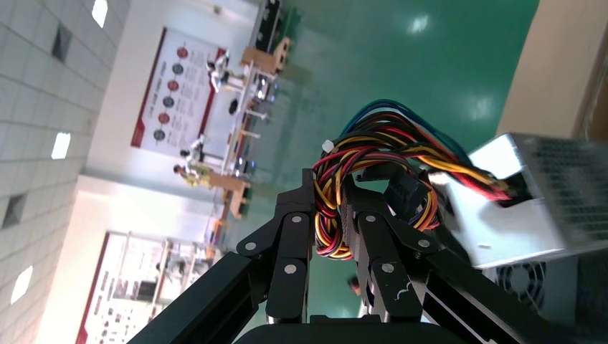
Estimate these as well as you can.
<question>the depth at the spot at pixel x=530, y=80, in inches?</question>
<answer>18.2 inches</answer>
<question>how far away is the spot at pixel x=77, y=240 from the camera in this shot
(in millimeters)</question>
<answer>6302 millimeters</answer>
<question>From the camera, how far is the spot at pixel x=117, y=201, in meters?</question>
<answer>6.462 meters</answer>
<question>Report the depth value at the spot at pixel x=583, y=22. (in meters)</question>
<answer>0.401 meters</answer>
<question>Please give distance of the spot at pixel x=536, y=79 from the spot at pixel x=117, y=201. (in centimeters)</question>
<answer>738.4 centimeters</answer>
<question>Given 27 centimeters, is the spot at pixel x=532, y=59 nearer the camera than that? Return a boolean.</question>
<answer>false</answer>
